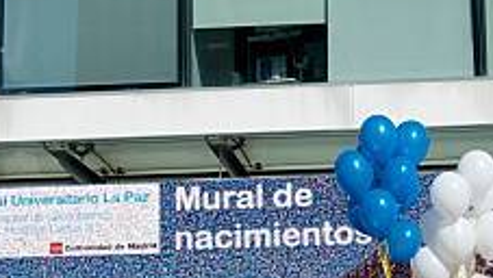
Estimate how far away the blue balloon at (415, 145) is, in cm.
989.1
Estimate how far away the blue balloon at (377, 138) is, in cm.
985.9
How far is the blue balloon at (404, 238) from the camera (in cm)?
967.2
